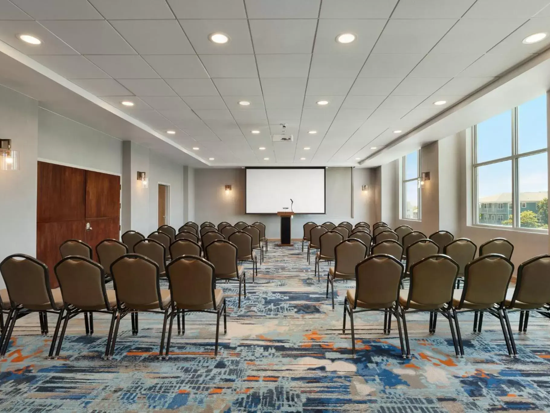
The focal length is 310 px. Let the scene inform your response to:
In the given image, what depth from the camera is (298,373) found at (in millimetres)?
2694

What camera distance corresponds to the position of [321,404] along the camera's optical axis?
2.26m

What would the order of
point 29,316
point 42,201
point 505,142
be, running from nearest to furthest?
point 29,316
point 42,201
point 505,142

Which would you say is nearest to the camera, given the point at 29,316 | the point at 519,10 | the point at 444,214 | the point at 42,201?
the point at 519,10

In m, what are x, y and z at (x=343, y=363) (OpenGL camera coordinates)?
(0.63, -1.44, -2.84)

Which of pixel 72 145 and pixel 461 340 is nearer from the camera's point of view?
pixel 461 340

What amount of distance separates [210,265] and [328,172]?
11564 mm

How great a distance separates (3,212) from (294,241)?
1012 cm

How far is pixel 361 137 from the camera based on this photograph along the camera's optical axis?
27.0 feet

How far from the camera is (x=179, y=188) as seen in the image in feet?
42.7

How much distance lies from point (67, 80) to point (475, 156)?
8.76 meters

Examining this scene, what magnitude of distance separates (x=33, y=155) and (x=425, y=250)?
20.3ft

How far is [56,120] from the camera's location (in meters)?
6.00

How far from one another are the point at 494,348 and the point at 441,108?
171 inches

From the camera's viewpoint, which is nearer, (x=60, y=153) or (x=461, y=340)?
(x=461, y=340)

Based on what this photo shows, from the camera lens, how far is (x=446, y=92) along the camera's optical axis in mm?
4944

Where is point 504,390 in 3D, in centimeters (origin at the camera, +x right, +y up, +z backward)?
(180, -144, -239)

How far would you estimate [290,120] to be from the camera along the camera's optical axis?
6.62m

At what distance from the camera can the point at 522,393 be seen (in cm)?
235

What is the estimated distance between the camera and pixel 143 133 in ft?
24.5

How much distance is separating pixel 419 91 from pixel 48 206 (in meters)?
6.69

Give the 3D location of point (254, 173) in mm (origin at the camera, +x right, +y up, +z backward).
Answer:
(-863, 1420, -13482)

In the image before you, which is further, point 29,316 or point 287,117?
point 287,117
